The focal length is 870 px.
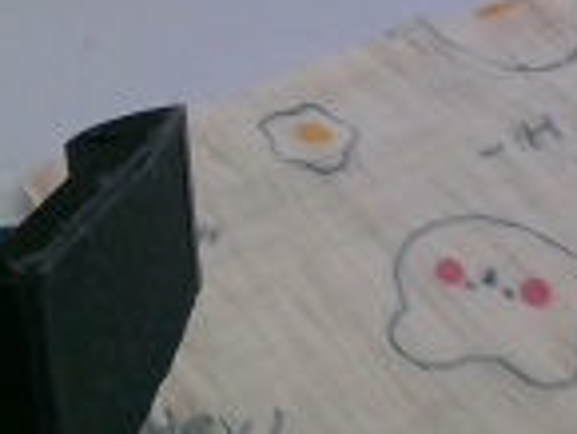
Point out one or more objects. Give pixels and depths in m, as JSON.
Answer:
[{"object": "cloth", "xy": [571, 240], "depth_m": 0.229}]

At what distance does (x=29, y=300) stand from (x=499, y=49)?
0.782ft

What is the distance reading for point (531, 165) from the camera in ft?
0.809

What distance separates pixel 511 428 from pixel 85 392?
0.137 metres

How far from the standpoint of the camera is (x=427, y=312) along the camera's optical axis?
0.691 ft

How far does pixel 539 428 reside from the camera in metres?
0.193

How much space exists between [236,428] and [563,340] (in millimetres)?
80

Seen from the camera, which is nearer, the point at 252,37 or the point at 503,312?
the point at 503,312

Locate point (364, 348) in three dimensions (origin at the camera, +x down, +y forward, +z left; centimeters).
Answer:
(3.0, 20.3, -1.8)

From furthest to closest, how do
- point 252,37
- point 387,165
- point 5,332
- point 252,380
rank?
point 252,37
point 387,165
point 252,380
point 5,332

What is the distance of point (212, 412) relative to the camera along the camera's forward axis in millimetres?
191

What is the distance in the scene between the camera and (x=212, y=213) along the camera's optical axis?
22.7 centimetres

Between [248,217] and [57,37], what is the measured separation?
0.293 ft

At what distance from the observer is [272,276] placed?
21.5cm

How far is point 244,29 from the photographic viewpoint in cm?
27.6

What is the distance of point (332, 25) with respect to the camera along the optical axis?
11.05 inches

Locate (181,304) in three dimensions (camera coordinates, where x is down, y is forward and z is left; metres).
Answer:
(0.009, 0.101, 0.011)
